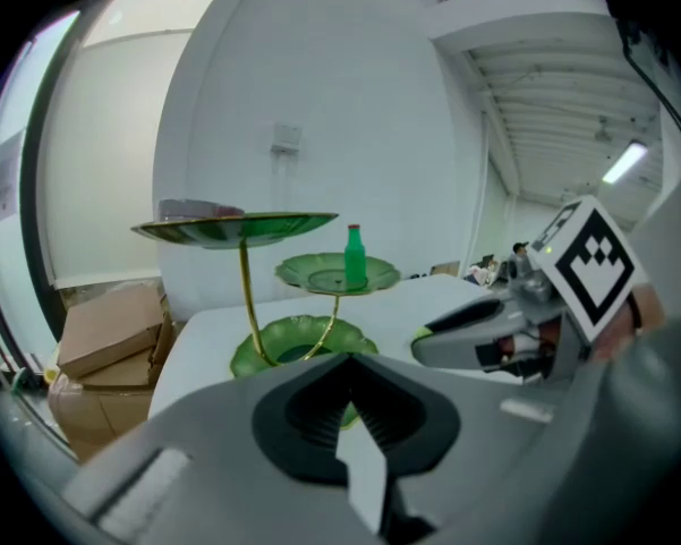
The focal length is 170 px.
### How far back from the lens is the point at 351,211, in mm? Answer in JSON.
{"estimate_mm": 647}

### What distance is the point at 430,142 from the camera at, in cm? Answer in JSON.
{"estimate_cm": 76.2}

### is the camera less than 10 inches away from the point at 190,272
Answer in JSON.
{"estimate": false}

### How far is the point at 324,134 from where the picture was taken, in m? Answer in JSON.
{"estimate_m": 0.486}

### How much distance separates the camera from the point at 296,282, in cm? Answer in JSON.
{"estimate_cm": 22.8}

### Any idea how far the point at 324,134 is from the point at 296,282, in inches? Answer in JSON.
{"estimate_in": 21.7}

